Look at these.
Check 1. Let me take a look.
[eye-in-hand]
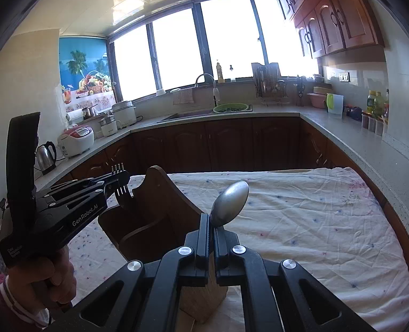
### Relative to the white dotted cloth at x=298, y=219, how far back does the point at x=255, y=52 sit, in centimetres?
115.8 centimeters

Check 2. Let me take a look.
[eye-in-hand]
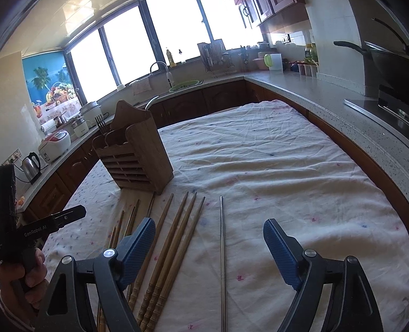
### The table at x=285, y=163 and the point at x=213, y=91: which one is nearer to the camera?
The table at x=285, y=163

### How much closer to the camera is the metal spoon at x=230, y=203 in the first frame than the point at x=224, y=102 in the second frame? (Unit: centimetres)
119.4 centimeters

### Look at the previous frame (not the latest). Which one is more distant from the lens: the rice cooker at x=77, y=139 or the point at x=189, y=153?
The point at x=189, y=153

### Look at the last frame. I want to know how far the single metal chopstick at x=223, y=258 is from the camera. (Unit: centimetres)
16.9 centimeters

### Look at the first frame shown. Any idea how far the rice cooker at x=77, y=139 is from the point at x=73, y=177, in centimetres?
28.5 centimeters

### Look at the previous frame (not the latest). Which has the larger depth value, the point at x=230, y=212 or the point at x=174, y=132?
The point at x=174, y=132

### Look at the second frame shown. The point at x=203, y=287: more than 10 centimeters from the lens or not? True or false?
True

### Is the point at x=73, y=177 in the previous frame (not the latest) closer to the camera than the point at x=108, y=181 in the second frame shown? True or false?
False

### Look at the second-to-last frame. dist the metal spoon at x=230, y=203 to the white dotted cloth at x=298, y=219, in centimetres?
25.3 centimeters

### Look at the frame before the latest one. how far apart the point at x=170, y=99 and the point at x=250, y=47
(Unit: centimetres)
108.6 centimeters

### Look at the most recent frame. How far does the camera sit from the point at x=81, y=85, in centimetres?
175.1 centimeters

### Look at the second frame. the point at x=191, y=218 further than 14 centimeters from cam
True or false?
True

